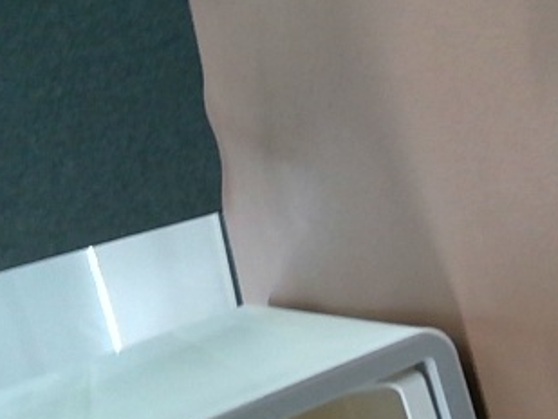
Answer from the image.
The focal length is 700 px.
camera to the spot at <362, 102> distance pls
Report lengths in cm. 32.7cm
Find the depth of the spot at <13, 217>. Report lengths in cm. 282.8cm
how far away is the spot at <300, 163> from the camera in this shot
Report lengths in cm. 44.3cm
depth from camera for the spot at <486, 331>
Report lengths in cm. 27.0cm
